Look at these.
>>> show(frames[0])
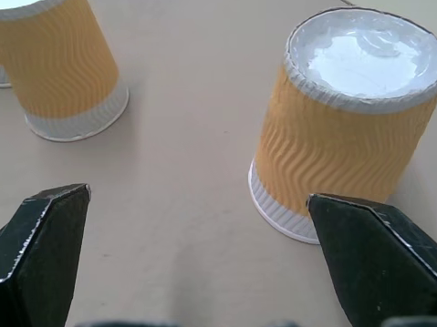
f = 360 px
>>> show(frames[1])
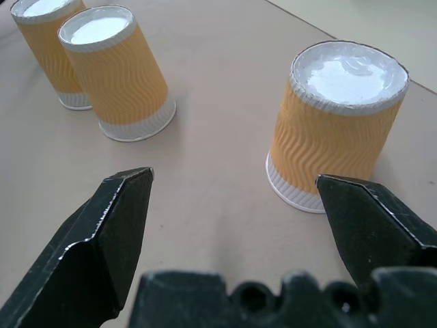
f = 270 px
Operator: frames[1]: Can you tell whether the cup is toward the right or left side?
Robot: Right
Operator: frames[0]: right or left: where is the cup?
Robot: Right
